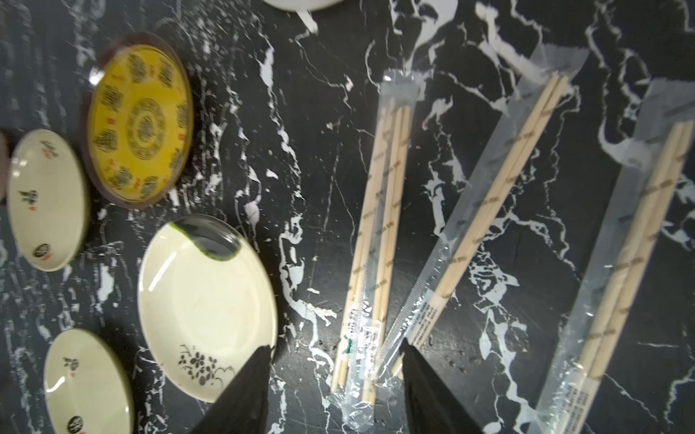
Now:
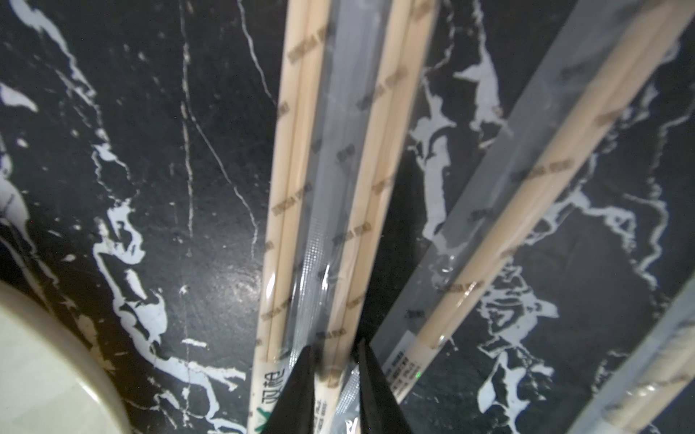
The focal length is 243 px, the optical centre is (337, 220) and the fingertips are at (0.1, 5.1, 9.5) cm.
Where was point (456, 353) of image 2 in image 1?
[460, 308]
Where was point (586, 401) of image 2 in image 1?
[554, 351]
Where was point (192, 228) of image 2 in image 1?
[325, 227]
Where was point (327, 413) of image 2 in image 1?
[378, 340]
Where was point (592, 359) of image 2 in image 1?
[548, 318]
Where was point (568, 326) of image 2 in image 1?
[527, 293]
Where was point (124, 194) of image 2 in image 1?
[300, 211]
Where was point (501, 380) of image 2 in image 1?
[492, 332]
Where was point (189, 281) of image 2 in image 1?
[318, 254]
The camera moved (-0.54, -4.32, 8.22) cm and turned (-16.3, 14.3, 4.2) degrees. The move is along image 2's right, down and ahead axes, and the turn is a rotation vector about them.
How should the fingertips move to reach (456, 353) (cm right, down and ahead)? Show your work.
Match in image 1: (460, 308)
Lens distortion: small
Corrected for the turn = (460, 308) rotated by (16.3, -14.3, -4.2) degrees = (390, 225)
Parallax in y = 225 − 353 = -128 px
Pixels from centre = 225 − 220 = 5 px
Depth = (focal length × move down − pixels from centre × move ahead) ÷ parallax = (243 × (-4.32) − 5 × 8.22) ÷ (-128) = (-1049.76 − 41.1) ÷ (-128) = -1090.86 ÷ (-128) = 8.5 cm
Right of the camera ≈ 4.2 cm
Down from the camera ≈ 4.4 cm
Offset = (right, down, depth) − fingertips = (4.2, 4.4, 8.5) − (0.1, 5.1, 9.5) = (4.1, -0.7, -1.0) cm
Would the fingertips close on that exact spot? maybe
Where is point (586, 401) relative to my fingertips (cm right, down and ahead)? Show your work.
Match in image 1: (554, 351)
Lens distortion: small
Corrected for the turn = (554, 351) rotated by (16.3, -14.3, -4.2) degrees = (455, 249)
Parallax in y = 249 − 401 = -152 px
Pixels from centre = 249 − 220 = 29 px
Depth = (focal length × move down − pixels from centre × move ahead) ÷ parallax = (243 × (-4.32) − 29 × 8.22) ÷ (-152) = (-1049.76 − 238.38) ÷ (-152) = -1288.14 ÷ (-152) = 8.5 cm
Right of the camera ≈ 8.7 cm
Down from the camera ≈ 5.9 cm
Offset = (right, down, depth) − fingertips = (8.7, 5.9, 8.5) − (0.1, 5.1, 9.5) = (8.6, 0.8, -1.0) cm
Would the fingertips close on that exact spot? no
